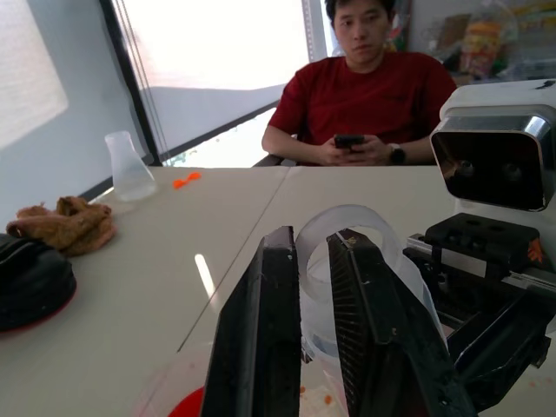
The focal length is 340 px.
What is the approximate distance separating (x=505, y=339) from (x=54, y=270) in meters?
0.495

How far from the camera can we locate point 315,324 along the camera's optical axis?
4.23 inches

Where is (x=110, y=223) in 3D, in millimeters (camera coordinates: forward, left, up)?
(589, 289, -27)

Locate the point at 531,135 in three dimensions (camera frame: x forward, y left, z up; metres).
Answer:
(0.120, -0.089, 0.025)

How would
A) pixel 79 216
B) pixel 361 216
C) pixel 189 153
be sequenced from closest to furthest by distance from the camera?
1. pixel 361 216
2. pixel 79 216
3. pixel 189 153

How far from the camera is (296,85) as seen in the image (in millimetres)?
1155

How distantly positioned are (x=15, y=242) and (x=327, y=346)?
1.624 ft

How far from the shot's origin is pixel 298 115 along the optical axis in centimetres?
116.3

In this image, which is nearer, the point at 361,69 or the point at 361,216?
the point at 361,216

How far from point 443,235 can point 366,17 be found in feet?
3.162

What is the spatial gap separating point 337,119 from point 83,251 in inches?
32.27

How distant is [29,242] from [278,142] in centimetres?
80.3

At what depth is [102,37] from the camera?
37.15 inches

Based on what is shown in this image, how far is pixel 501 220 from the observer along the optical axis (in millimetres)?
158

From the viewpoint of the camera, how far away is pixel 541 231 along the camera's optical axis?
0.148 m

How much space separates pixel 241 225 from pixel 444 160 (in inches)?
17.38

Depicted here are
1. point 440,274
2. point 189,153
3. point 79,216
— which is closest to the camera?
point 440,274

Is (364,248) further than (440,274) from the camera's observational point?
No

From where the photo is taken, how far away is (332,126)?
3.619 ft

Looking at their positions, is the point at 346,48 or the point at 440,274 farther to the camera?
the point at 346,48

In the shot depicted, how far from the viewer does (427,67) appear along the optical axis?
101.6cm

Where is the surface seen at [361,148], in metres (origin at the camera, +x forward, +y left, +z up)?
(0.931, -0.226, 0.161)

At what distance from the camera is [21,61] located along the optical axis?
76.7cm
